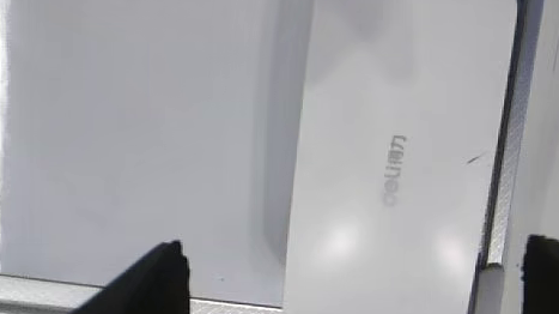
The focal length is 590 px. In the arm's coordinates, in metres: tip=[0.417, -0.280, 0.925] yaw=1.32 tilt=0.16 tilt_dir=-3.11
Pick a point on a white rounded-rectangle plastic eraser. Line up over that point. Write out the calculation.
White rounded-rectangle plastic eraser: pixel (394, 154)
Where the gripper would land: (358, 181)
Offset right in the picture ≈ 0.011 m
Offset up in the picture ≈ 0.009 m
Picture right, in the arm's axes = (cos(yaw), sin(yaw)) = (cos(1.32), sin(1.32)) = (0.248, 0.969)
Picture up, in the arm's axes = (-sin(yaw), cos(yaw)) = (-0.969, 0.248)
Move = offset right × picture right + offset up × picture up = 0.011 × (0.248, 0.969) + 0.009 × (-0.969, 0.248) = (-0.006, 0.013) m
Goal = tip + move = (0.417, -0.280) + (-0.006, 0.013) = (0.411, -0.267) m
Length of the move = √((-0.006)² + 0.013²) = 0.014 m
Lined up before moving (within 0.02 m)? 0.014 < 0.02, so yes
